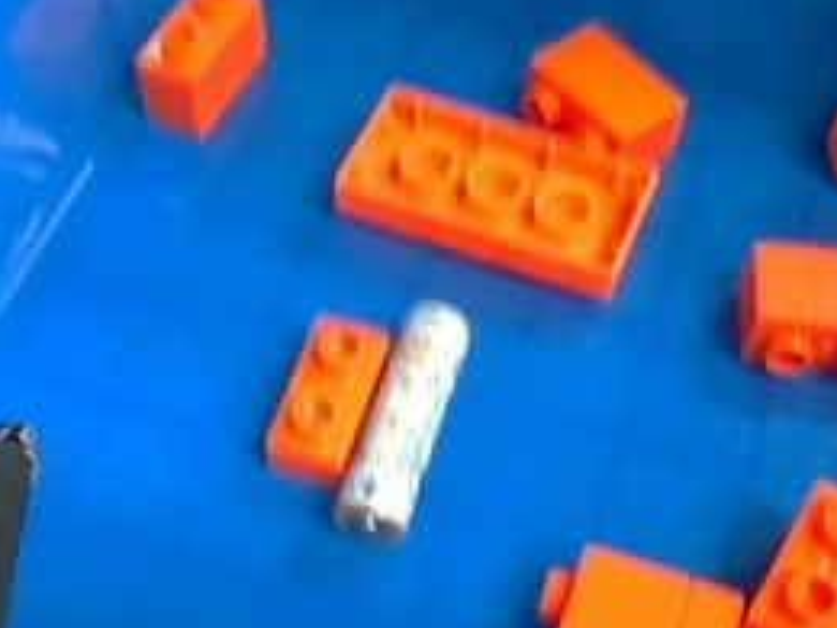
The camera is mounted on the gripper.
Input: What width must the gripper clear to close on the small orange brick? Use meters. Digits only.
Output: 0.015
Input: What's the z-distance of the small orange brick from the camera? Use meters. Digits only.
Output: 0.225
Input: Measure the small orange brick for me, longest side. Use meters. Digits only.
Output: 0.030
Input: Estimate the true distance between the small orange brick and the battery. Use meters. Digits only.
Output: 0.012
